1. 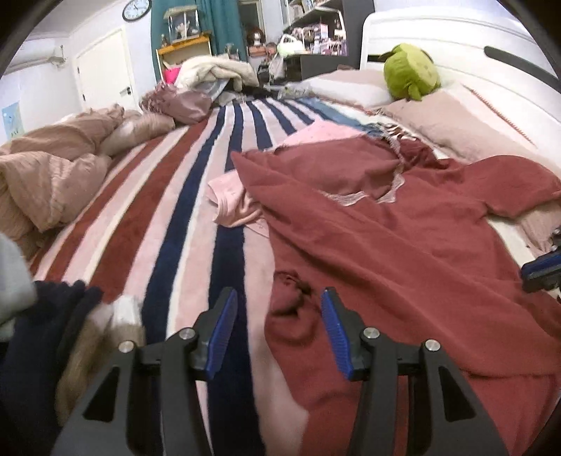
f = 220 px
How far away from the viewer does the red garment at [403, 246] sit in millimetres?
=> 153 millimetres
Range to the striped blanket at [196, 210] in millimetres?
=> 280 millimetres
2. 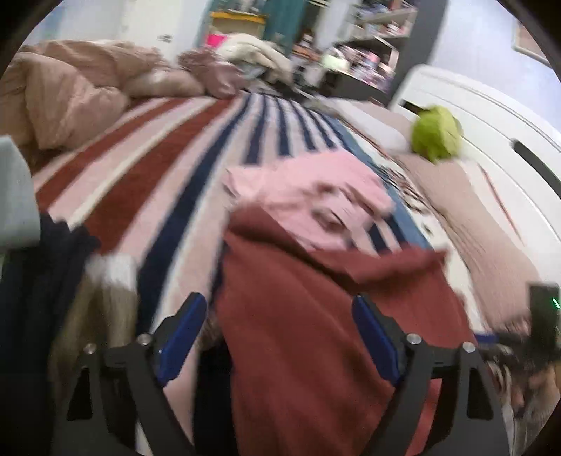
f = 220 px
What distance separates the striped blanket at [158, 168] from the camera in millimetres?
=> 283 millimetres
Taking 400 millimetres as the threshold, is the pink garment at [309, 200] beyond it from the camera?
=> No
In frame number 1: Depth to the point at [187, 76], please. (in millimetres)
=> 1167 millimetres
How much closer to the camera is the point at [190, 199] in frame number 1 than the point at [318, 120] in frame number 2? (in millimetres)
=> 516 millimetres
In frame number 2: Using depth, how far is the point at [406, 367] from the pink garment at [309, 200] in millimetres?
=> 232 millimetres
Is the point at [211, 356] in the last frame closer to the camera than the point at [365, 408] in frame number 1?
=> No
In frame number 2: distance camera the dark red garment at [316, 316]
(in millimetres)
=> 141 millimetres
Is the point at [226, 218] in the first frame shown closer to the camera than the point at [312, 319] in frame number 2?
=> No
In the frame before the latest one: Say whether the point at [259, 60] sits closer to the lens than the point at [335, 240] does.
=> No
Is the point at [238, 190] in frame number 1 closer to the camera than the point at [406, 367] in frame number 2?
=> No
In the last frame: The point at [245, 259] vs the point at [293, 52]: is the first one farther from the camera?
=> No
